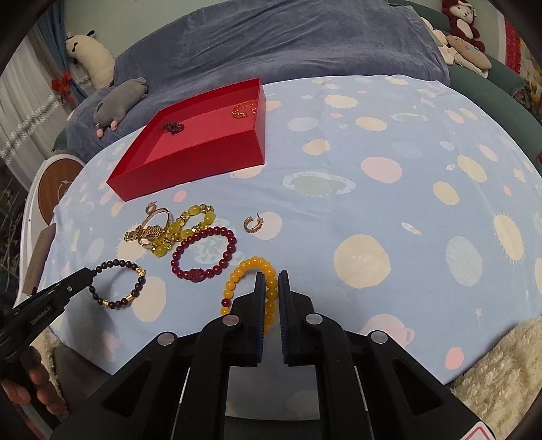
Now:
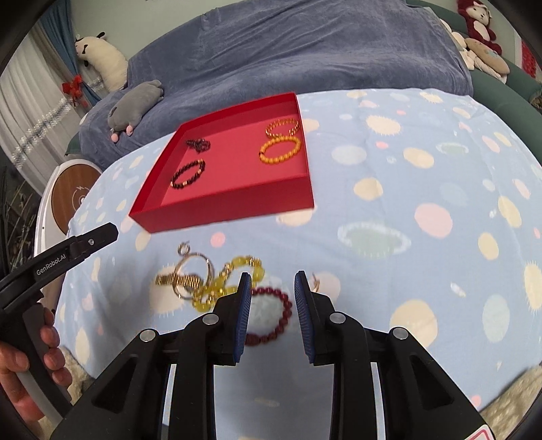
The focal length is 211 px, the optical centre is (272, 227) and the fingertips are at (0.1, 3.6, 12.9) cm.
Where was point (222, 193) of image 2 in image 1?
[183, 151]
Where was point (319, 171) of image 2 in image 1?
[273, 137]
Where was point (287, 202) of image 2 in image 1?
[240, 160]
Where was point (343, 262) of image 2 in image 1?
[286, 203]
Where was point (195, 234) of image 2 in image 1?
[162, 195]
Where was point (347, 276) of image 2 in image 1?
[289, 214]
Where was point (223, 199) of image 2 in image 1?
[184, 157]
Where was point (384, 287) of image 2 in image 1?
[327, 222]
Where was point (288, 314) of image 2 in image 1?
[232, 249]
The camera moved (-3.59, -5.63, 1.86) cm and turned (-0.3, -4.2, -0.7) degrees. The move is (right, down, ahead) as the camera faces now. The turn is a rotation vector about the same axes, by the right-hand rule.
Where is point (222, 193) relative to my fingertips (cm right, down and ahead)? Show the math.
Match in image 1: (183, 151)
Lens distortion: too large to triangulate
Estimated depth: about 20.5 cm
Right of the camera: about -5.0 cm
Down from the camera: about -3.5 cm
From the fingertips = (right, down, depth) - fingertips = (-5.0, -3.5, 20.5) - (0.1, 3.6, 12.9) = (-5.1, -7.1, 7.6) cm
If I closed now, would that point be between the fingertips? no
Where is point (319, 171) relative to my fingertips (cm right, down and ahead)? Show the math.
Match in image 1: (273, 137)
Lens distortion: too large to triangulate
Estimated depth: about 25.5 cm
Right of the camera: about 6.0 cm
Down from the camera: about -7.1 cm
From the fingertips = (right, down, depth) - fingertips = (6.0, -7.1, 25.5) - (0.1, 3.6, 12.9) = (5.9, -10.7, 12.6) cm
If I closed now, would that point be between the fingertips? no
